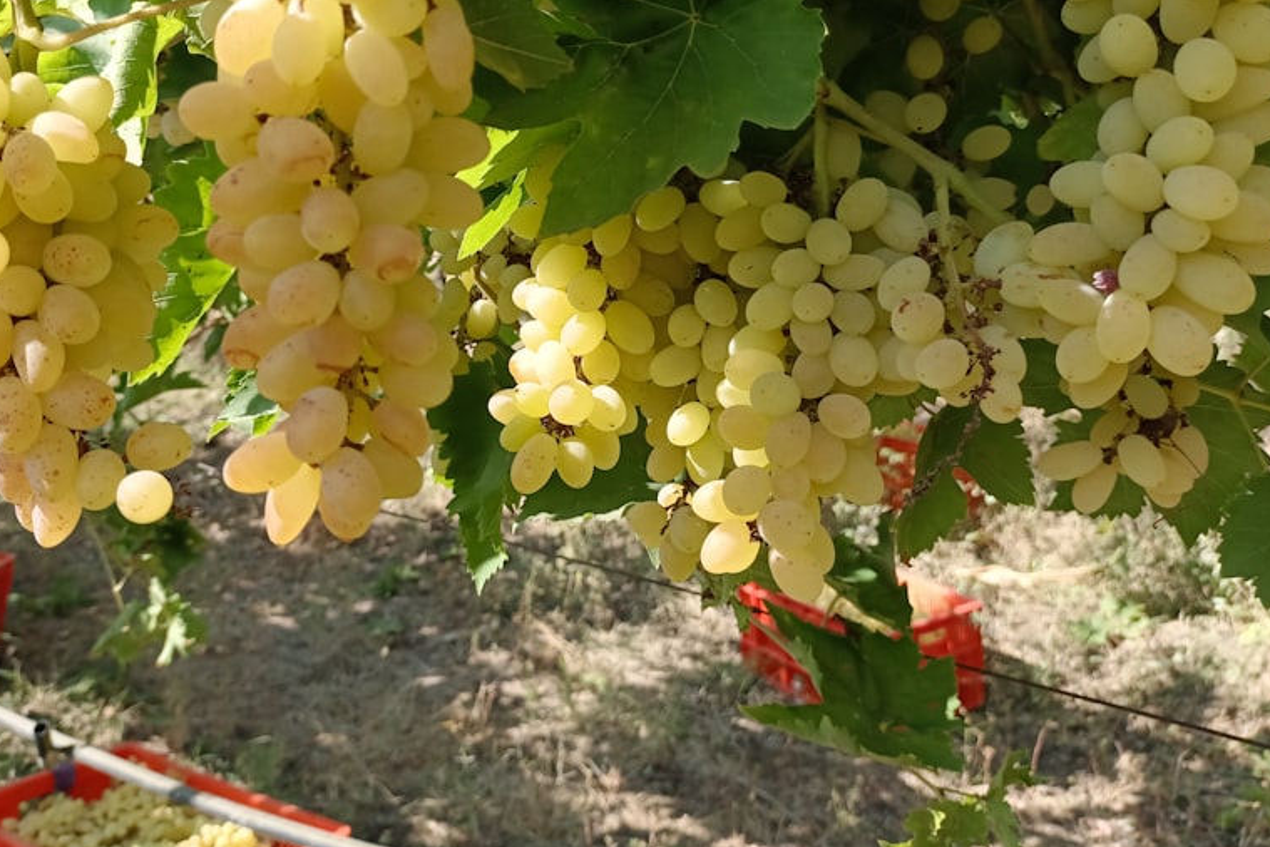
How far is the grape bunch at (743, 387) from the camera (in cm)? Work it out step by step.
Edges: (471, 338), (1016, 338)
True span ≈ 29.4 cm
Apparent span = 1016 − 471 = 545 px
Focal length ≈ 1320 px
Depth = focal length × true span / apparent span = 1320 × 29.4 / 545 = 71.2 cm
